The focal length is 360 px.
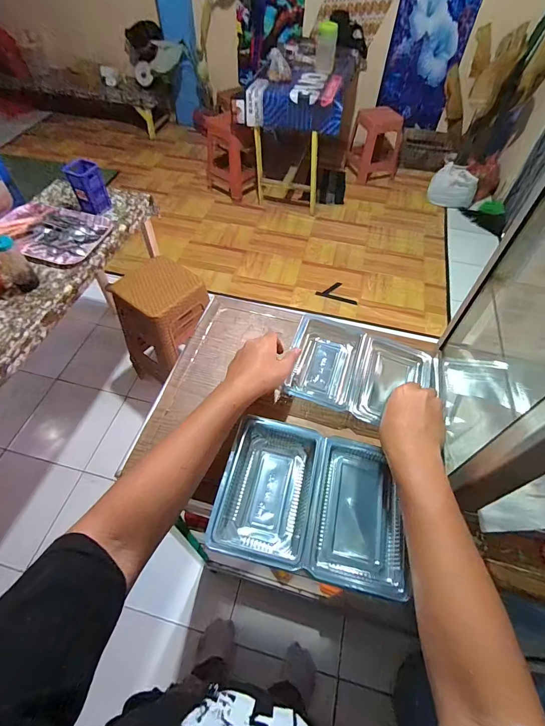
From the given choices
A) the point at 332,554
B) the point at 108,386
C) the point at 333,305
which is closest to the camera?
the point at 332,554

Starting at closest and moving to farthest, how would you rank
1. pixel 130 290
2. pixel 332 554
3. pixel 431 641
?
pixel 431 641, pixel 332 554, pixel 130 290

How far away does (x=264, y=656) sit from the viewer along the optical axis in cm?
124.2

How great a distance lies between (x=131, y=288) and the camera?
4.652 feet

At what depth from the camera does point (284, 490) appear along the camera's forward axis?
1.639ft

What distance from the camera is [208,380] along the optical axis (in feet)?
2.094

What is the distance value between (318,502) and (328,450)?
0.074 m

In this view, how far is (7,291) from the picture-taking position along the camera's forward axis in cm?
116.5

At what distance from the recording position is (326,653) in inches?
48.79

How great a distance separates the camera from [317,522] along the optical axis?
1.499 feet

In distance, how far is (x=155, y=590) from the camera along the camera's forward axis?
1293 millimetres

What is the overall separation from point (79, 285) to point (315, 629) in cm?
147.7

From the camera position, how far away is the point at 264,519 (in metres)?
0.475

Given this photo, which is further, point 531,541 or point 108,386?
point 108,386

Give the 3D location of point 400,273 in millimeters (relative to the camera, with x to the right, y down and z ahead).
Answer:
(875, -609, 2420)

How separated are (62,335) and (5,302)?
0.806 metres

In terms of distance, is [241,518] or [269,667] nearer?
[241,518]

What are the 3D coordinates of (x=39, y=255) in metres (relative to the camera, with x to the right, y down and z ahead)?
(-0.838, -0.388, 1.278)

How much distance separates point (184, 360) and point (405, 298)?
194.5 cm

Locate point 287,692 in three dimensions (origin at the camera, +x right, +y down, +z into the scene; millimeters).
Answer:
(49, 1103, 1189)

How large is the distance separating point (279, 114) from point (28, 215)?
1865mm

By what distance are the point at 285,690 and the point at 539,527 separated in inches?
47.17
